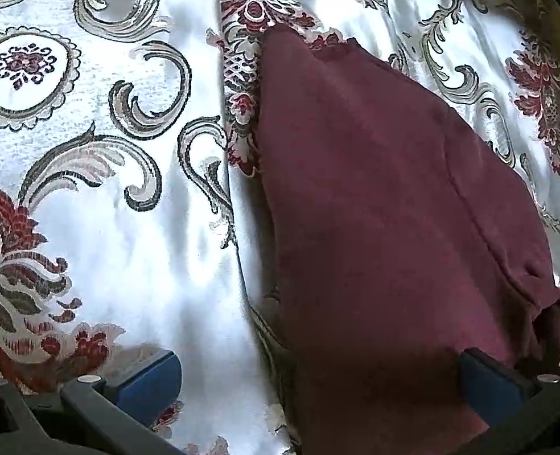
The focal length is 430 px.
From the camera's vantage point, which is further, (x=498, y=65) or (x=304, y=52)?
(x=498, y=65)

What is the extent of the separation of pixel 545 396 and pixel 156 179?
7.36 inches

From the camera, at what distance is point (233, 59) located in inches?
10.11

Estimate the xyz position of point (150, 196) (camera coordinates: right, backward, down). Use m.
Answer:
(-0.063, -0.200, -0.016)

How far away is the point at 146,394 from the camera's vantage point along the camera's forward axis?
0.116 metres

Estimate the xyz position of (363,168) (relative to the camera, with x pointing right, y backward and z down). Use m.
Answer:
(0.042, -0.213, -0.030)

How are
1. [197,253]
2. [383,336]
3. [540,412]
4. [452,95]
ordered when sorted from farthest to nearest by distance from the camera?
[452,95] → [197,253] → [383,336] → [540,412]

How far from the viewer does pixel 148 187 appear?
201 mm

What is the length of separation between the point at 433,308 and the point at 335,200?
67 mm

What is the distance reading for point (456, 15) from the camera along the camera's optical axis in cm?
39.9

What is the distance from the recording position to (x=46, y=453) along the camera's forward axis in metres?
0.060

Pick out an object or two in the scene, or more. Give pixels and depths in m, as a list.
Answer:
- patterned bedspread [46, 99]: 0.183 m
- small maroon garment [382, 213]: 0.196 m

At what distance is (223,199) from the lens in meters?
0.217

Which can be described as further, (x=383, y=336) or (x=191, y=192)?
(x=191, y=192)

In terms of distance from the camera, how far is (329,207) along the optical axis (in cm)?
19.5

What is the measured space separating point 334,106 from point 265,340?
138mm

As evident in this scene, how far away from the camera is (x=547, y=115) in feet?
1.352

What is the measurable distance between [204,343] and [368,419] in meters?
0.074
